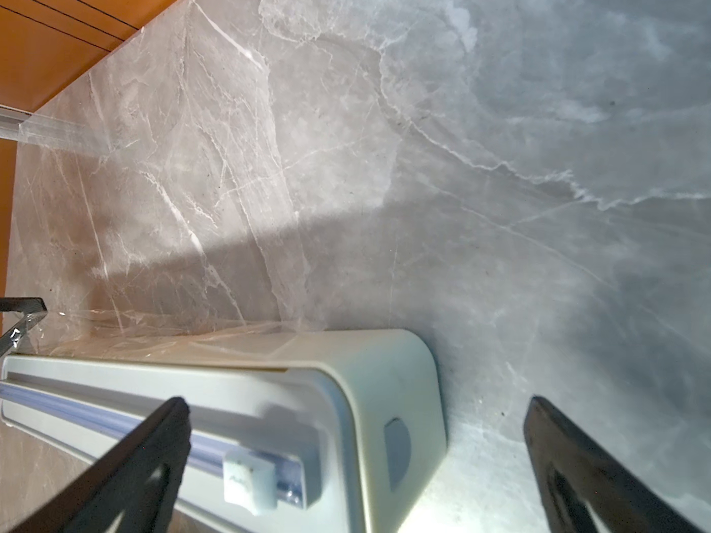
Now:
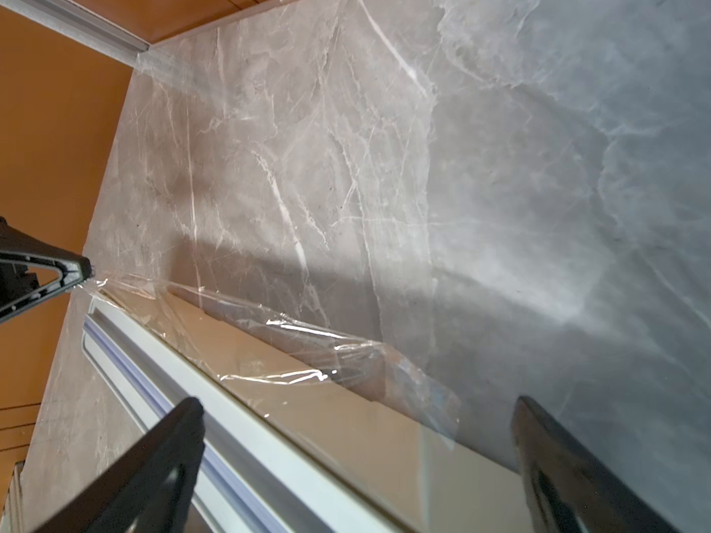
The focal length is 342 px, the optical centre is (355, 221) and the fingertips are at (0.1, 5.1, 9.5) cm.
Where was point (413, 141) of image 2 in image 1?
[259, 108]
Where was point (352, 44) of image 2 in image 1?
[201, 47]
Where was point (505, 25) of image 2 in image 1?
out of view
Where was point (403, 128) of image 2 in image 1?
[251, 100]
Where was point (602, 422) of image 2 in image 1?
[419, 260]
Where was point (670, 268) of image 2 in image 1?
[432, 129]
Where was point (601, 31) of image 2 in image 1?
out of view
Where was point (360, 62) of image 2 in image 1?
[209, 59]
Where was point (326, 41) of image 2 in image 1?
[180, 52]
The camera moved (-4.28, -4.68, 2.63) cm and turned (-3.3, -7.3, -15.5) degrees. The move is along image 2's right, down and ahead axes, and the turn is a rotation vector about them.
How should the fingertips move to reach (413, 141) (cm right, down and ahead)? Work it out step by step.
Match in image 1: (259, 108)
Lens distortion: small
Corrected for the turn = (259, 108) rotated by (3.3, 7.3, 15.5) degrees = (338, 73)
Disparity in x = 338 − 413 = -75 px
Pixels from centre = 338 − 355 = -17 px
Depth = (focal length × move right − pixels from centre × move ahead) ÷ disparity = (342 × (-4.28) − (-17) × 2.63) ÷ (-75) = (-1463.76 − (-44.71)) ÷ (-75) = -1419.05 ÷ (-75) = 18.9 cm
Right of the camera ≈ 3.2 cm
Down from the camera ≈ -4.1 cm
From the fingertips = (right, down, depth) − fingertips = (3.2, -4.1, 18.9) − (0.1, 5.1, 9.5) = (3.1, -9.2, 9.4) cm
Between the fingers? no
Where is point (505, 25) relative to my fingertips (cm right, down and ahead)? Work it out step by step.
Match in image 1: out of view, so can't triangulate
Depth by eye ≈ 16.4 cm
Right of the camera ≈ 7.2 cm
Down from the camera ≈ -8.8 cm
From the fingertips = (right, down, depth) − fingertips = (7.2, -8.8, 16.4) − (0.1, 5.1, 9.5) = (7.1, -13.9, 6.9) cm
Between the fingers? no
